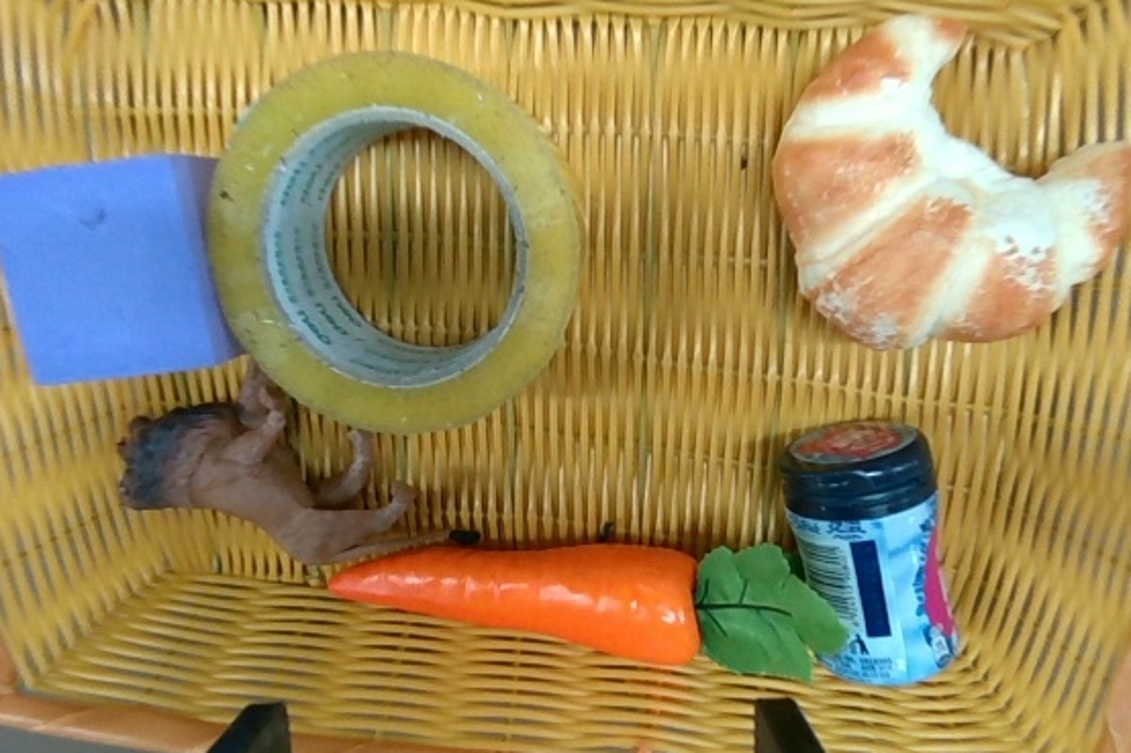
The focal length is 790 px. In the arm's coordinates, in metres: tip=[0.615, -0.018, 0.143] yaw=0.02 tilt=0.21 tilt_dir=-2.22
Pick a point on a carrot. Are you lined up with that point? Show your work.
Carrot: pixel (531, 594)
Going straight down, the gripper lands at: (591, 479)
Offset right in the image ≈ -0.019 m
Offset up in the image ≈ -0.036 m
Image right, in the arm's axes = (cos(yaw), sin(yaw)) = (cos(0.02), sin(0.02)) = (1.000, 0.020)
Image up, in the arm's axes = (-sin(yaw), cos(yaw)) = (-0.020, 1.000)
Move = offset right × image right + offset up × image up = -0.019 × (1.000, 0.020) + (-0.036) × (-0.020, 1.000) = (-0.018, -0.036) m
Goal = tip + move = (0.615, -0.018) + (-0.018, -0.036) = (0.597, -0.054) m
Length of the move = √((-0.018)² + (-0.036)²) = 0.040 m
Lined up (within 0.02 m)? 0.040 ≥ 0.02, so no
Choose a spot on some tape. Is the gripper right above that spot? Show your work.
Tape: pixel (542, 258)
Going straight down, the gripper lands at: (591, 479)
Offset right in the image ≈ -0.009 m
Offset up in the image ≈ 0.085 m
Image right, in the arm's axes = (cos(yaw), sin(yaw)) = (cos(0.02), sin(0.02)) = (1.000, 0.020)
Image up, in the arm's axes = (-sin(yaw), cos(yaw)) = (-0.020, 1.000)
Move = offset right × image right + offset up × image up = -0.009 × (1.000, 0.020) + 0.085 × (-0.020, 1.000) = (-0.011, 0.085) m
Goal = tip + move = (0.615, -0.018) + (-0.011, 0.085) = (0.604, 0.067) m
Length of the move = √((-0.011)² + 0.085²) = 0.086 m
Lined up (within 0.02 m)? 0.086 ≥ 0.02, so no
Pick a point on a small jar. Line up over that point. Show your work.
Small jar: pixel (868, 554)
Going straight down, the gripper lands at: (591, 479)
Offset right in the image ≈ 0.092 m
Offset up in the image ≈ -0.006 m
Image right, in the arm's axes = (cos(yaw), sin(yaw)) = (cos(0.02), sin(0.02)) = (1.000, 0.020)
Image up, in the arm's axes = (-sin(yaw), cos(yaw)) = (-0.020, 1.000)
Move = offset right × image right + offset up × image up = 0.092 × (1.000, 0.020) + (-0.006) × (-0.020, 1.000) = (0.092, -0.004) m
Goal = tip + move = (0.615, -0.018) + (0.092, -0.004) = (0.707, -0.022) m
Length of the move = √(0.092² + (-0.004)²) = 0.092 m
Lined up before moving (within 0.02 m)? 0.092 ≥ 0.02, so no
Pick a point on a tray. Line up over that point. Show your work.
Tray: pixel (531, 54)
Going straight down, the gripper lands at: (591, 479)
Offset right in the image ≈ -0.018 m
Offset up in the image ≈ 0.148 m
Image right, in the arm's axes = (cos(yaw), sin(yaw)) = (cos(0.02), sin(0.02)) = (1.000, 0.020)
Image up, in the arm's axes = (-sin(yaw), cos(yaw)) = (-0.020, 1.000)
Move = offset right × image right + offset up × image up = -0.018 × (1.000, 0.020) + 0.148 × (-0.020, 1.000) = (-0.021, 0.148) m
Goal = tip + move = (0.615, -0.018) + (-0.021, 0.148) = (0.594, 0.130) m
Length of the move = √((-0.021)² + 0.148²) = 0.149 m
Lined up before moving (within 0.02 m)? 0.149 ≥ 0.02, so no
